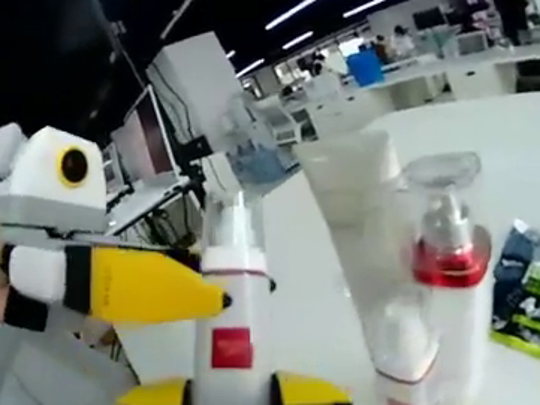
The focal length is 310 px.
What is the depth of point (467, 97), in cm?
160.9
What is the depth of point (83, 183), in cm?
18.1
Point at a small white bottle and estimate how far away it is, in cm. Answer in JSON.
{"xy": [401, 375], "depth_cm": 12.1}
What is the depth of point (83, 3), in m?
0.45
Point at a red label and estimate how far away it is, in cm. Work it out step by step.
Position in the image: (229, 359)
Endpoints: (211, 347), (253, 347)
Apparent span = 253 - 211 = 42 px
Real span ≈ 1.5 cm
Depth = focal length · real span / apparent span = 310 · 1.5 / 42 = 11.1 cm
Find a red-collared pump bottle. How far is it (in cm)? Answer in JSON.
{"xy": [448, 286], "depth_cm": 11.1}
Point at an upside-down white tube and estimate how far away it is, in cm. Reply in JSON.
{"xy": [349, 198], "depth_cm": 14.5}
